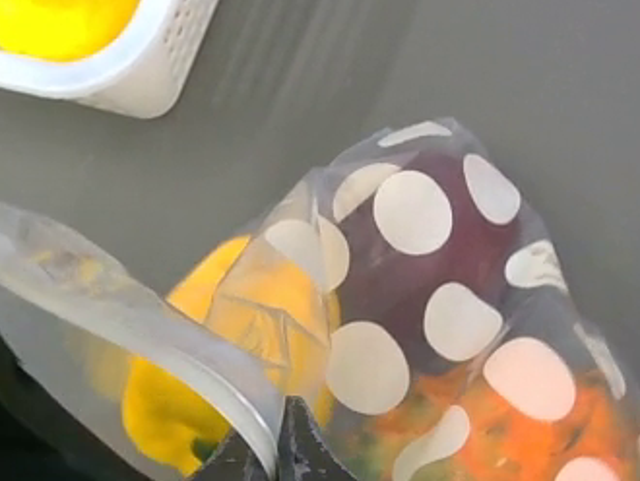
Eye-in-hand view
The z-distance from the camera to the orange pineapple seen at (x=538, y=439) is 25.3 centimetres.
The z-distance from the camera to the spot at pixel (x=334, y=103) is 38.0 centimetres.
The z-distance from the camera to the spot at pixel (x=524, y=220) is 29.4 centimetres.
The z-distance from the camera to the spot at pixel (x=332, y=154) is 37.1 centimetres.
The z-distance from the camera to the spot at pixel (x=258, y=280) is 22.9 centimetres.
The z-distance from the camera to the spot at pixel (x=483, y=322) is 26.9 centimetres.
